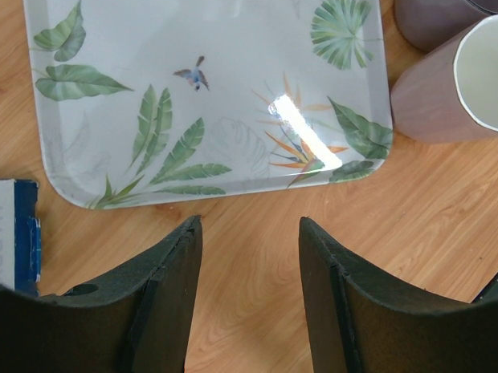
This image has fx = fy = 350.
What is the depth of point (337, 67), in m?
0.330
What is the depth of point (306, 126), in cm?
32.6
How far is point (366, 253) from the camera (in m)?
0.338
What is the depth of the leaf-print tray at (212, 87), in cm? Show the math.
Actual size ≈ 30.7 cm
Edge pixels: (35, 101), (384, 67)
Apparent size = √((384 − 35)² + (101 − 67)²) = 351 px
Depth = focal length × actual size / apparent size = 350 × 30.7 / 351 = 30.6 cm
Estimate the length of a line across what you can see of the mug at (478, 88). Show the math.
Actual size ≈ 7.7 cm
Edge pixels: (472, 26), (483, 138)
Apparent size = √((483 − 472)² + (138 − 26)²) = 113 px
